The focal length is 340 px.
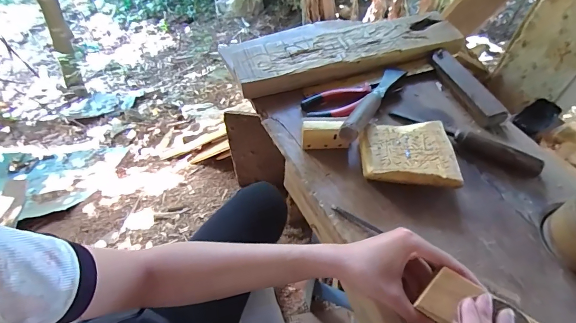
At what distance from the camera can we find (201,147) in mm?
1765

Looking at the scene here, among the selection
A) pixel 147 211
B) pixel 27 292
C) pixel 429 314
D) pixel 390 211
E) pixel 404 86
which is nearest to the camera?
pixel 27 292

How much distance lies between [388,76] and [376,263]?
14.85 inches

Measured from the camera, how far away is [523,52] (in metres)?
0.749

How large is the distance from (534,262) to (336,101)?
1.248ft

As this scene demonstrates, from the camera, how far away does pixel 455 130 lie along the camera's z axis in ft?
1.838

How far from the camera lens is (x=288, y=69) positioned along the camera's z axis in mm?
629

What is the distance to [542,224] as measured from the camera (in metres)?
0.468

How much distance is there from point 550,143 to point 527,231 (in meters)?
0.322

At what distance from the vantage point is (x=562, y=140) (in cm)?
67.8

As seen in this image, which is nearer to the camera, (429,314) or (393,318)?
(429,314)

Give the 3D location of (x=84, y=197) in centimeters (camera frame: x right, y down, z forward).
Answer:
(-97.4, 17.4, 163.0)

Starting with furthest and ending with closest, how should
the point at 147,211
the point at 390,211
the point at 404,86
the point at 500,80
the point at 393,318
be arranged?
the point at 147,211 → the point at 500,80 → the point at 404,86 → the point at 390,211 → the point at 393,318

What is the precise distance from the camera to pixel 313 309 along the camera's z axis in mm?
1092

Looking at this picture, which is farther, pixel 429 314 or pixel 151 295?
pixel 151 295

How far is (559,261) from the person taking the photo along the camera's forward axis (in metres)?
0.439

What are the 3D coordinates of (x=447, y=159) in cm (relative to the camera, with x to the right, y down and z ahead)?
(22.9, -0.2, 48.8)

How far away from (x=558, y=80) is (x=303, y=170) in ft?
1.928

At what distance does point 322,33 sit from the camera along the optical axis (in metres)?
0.698

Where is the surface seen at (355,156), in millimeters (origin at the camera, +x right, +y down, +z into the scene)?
(108, -9, 543)

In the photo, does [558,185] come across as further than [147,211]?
No

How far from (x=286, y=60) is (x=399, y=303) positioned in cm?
46.2

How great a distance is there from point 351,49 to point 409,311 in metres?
0.483
